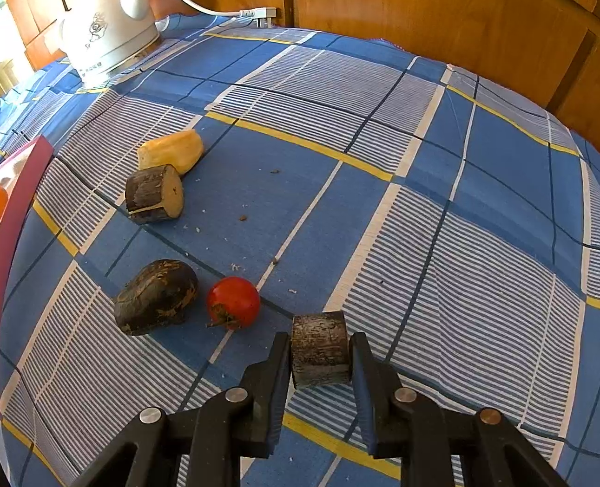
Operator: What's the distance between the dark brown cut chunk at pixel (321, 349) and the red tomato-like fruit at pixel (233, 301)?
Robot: 4.5 centimeters
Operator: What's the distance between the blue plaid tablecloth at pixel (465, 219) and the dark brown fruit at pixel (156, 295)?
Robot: 18.2 centimeters
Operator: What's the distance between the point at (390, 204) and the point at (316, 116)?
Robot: 9.7 centimeters
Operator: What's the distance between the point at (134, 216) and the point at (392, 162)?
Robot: 17.1 centimeters
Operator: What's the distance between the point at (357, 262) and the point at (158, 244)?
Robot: 12.2 centimeters
